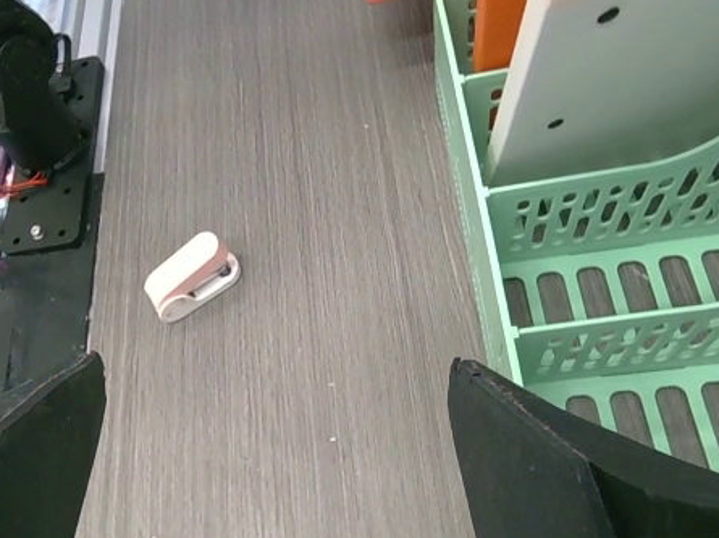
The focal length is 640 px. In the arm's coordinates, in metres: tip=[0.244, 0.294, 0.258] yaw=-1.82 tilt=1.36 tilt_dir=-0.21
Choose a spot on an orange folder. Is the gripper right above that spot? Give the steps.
Orange folder: at (501, 16)
Where the gripper would land: (362, 522)
Gap right in the picture ~ 0.098 m
Gap up in the picture ~ 0.233 m
Picture right, in the arm's axes = (cos(yaw), sin(yaw)) = (cos(-1.82), sin(-1.82)) = (-0.247, -0.969)
Picture up, in the arm's axes = (-sin(yaw), cos(yaw)) = (0.969, -0.247)
Move = gap right * picture right + gap up * picture up = 0.098 * (-0.247, -0.969) + 0.233 * (0.969, -0.247) = (0.202, -0.153) m
New position = tip + move = (0.244, 0.294) + (0.202, -0.153) = (0.446, 0.141) m
Length of the move = sqrt(0.202**2 + (-0.153)**2) = 0.253 m
Lined up (within 0.02 m)? 0.253 >= 0.02, so no
